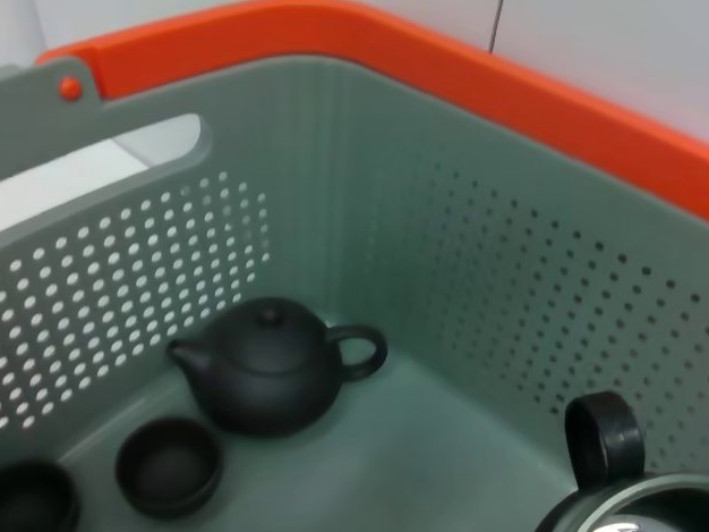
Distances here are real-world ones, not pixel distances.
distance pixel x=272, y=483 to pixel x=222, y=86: 194 mm.
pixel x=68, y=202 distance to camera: 294 mm.
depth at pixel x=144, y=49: 278 mm.
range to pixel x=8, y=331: 293 mm.
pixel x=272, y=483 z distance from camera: 346 mm.
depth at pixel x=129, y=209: 310 mm.
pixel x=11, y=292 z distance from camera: 286 mm.
